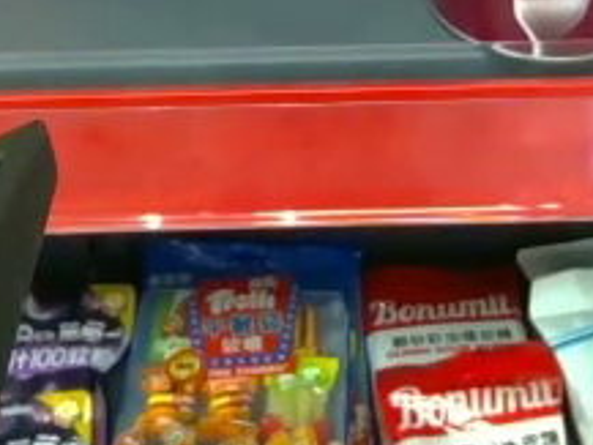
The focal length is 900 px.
Query: Distance of the point at [433, 4] from the lens (mm)? Use a full sentence.
Result: Measured from the camera, the point at [433, 4] is 263 millimeters away.
Query: From the point at [140, 421], how far is the point at [296, 140] (mm)? Use a full sentence.
Result: The segment joining the point at [140, 421] and the point at [296, 140] has a length of 407 millimeters.
Query: Guess how far the point at [31, 348] is from the lens. Answer in mm. Use a full sentence.
Result: Along the camera's viewing axis, the point at [31, 348] is 667 millimeters out.
Query: does the camera sit more than 1000 millimeters from the point at [534, 369]
Result: No
